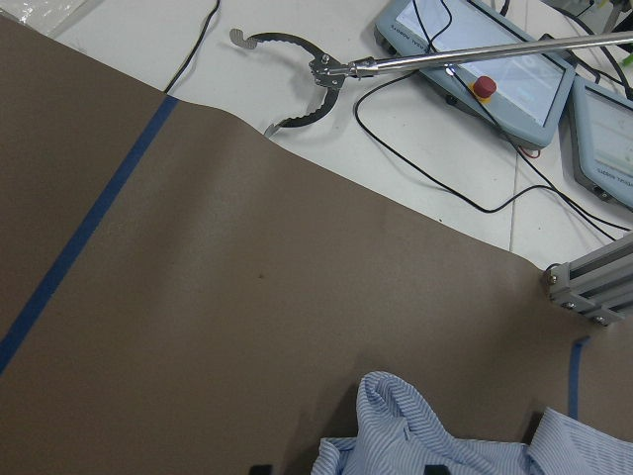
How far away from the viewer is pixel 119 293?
0.969ft

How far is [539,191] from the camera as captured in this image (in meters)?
0.65

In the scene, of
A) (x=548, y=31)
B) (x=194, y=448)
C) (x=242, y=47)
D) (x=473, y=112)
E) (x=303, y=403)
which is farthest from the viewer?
(x=548, y=31)

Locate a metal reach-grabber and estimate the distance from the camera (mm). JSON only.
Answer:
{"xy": [326, 70], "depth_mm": 557}

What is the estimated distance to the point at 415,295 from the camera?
1.220ft

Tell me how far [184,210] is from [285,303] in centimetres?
10.0

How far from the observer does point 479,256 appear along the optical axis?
41.1 cm

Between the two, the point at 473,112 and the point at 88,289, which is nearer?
the point at 88,289

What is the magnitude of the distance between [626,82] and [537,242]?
0.48 metres

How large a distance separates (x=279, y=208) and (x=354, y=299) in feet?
0.30

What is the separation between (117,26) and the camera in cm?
52.4

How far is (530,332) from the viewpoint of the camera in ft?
1.29

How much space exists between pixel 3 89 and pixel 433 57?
49.0cm

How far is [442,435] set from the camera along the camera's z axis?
302 mm

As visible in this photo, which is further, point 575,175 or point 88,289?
point 575,175

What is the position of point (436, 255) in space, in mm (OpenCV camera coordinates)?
(103, 13, 396)

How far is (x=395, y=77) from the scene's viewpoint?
0.65m

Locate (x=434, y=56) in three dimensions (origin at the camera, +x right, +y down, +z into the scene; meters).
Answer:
(0.156, -0.243, 0.609)
